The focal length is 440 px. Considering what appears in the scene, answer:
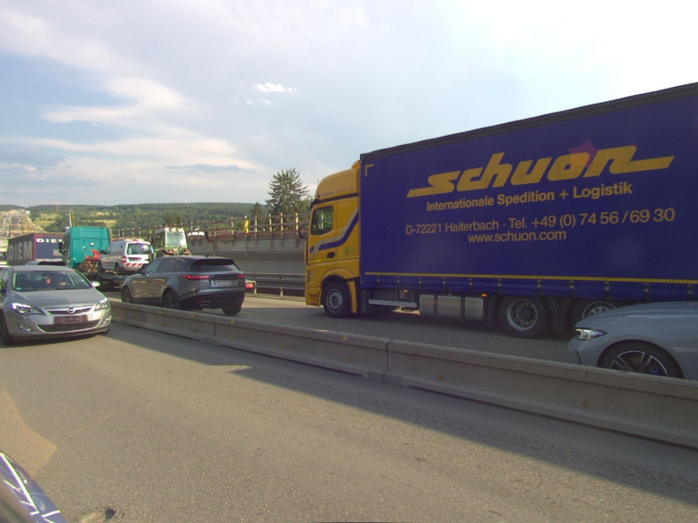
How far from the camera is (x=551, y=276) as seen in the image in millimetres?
7575

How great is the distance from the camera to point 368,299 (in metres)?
10.6

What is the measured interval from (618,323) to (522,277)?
331 centimetres

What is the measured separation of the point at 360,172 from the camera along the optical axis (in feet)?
35.5

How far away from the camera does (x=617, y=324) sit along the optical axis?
15.1ft

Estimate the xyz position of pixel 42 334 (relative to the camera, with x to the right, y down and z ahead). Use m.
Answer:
(-6.44, 1.50, 9.35)

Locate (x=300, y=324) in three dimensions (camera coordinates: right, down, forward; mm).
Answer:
(-1160, 1463, 10476)

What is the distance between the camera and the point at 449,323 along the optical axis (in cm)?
962

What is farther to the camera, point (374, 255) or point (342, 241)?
point (342, 241)

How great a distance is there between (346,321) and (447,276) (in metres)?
3.04

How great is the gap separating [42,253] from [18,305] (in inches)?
1315

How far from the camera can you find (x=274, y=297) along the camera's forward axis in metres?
19.0

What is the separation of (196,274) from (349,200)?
4.13 meters

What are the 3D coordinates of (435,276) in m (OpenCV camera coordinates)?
(1.84, 0.30, 9.19)

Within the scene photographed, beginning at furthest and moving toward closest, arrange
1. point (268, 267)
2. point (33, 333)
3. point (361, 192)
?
1. point (268, 267)
2. point (361, 192)
3. point (33, 333)

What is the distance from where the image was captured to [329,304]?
11462mm

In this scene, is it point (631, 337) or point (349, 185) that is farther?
point (349, 185)

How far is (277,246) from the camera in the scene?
26.7m

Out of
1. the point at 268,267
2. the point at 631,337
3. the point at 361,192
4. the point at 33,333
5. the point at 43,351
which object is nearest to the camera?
the point at 631,337

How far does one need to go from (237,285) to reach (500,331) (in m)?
6.34

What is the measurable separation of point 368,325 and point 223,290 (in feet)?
12.0

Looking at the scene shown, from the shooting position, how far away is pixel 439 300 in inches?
363

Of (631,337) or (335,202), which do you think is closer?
(631,337)
